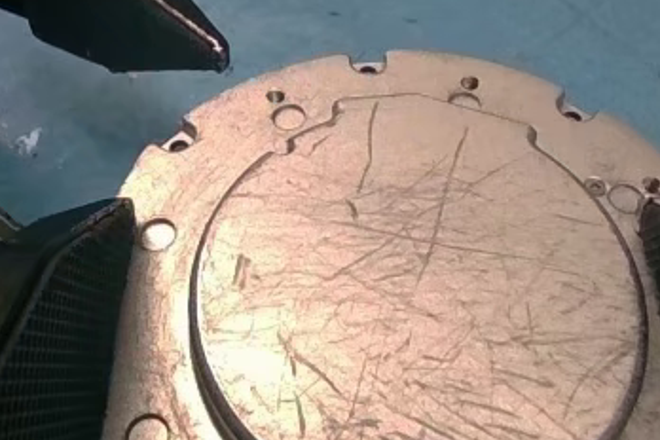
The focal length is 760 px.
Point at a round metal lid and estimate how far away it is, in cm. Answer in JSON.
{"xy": [393, 374], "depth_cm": 8.3}
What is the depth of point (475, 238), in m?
0.095
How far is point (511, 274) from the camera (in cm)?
9.1
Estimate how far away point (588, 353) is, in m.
0.085
